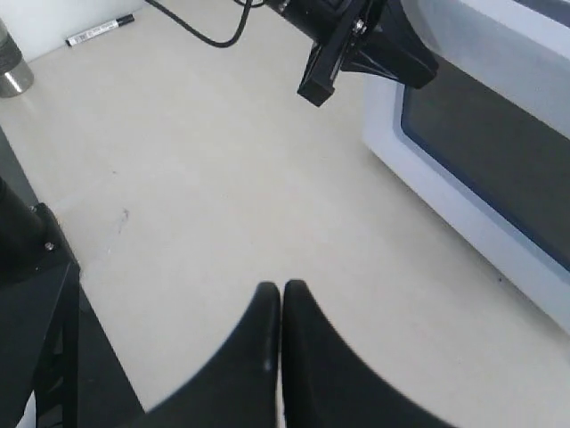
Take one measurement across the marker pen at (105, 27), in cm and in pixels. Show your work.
True size ≈ 14.0 cm
Edge pixels: (66, 43), (133, 16)
Size in the image = √((133 - 66)² + (43 - 16)²) = 72 px
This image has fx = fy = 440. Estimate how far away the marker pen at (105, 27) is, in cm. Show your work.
Distance = focal length × true size / size in the image = 440 × 14.0 / 72 = 85.6 cm
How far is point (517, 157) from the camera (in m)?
0.396
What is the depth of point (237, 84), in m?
0.720
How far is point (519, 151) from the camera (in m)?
0.389
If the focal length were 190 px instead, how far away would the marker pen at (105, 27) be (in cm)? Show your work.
Distance = focal length × true size / size in the image = 190 × 14.0 / 72 = 36.9 cm
